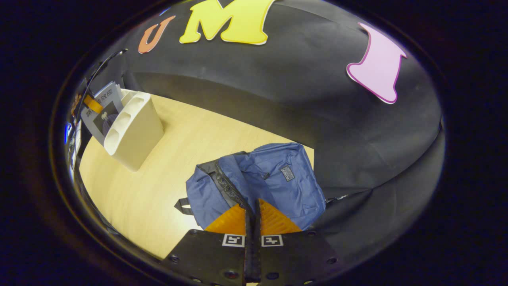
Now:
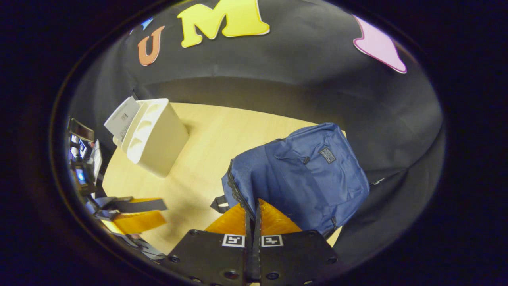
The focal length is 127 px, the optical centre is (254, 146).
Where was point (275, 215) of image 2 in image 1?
on the gripper
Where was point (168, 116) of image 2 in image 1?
[147, 111]
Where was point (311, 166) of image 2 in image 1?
[270, 182]
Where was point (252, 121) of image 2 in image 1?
[226, 128]
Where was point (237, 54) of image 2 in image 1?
[227, 61]
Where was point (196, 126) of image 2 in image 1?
[172, 123]
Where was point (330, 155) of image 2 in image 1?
[290, 173]
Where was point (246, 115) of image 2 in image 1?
[221, 121]
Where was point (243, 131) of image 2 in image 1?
[214, 137]
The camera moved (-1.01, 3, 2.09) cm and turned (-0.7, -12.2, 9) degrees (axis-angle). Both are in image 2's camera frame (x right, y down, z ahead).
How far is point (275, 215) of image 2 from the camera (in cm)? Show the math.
Same point in image 1: it moves with the camera, so can't triangulate
Depth ≈ 10.5 cm
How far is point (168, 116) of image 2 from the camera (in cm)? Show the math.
Same point in image 1: (147, 111)
Lens distortion: too large to triangulate
Depth ≈ 29.6 cm
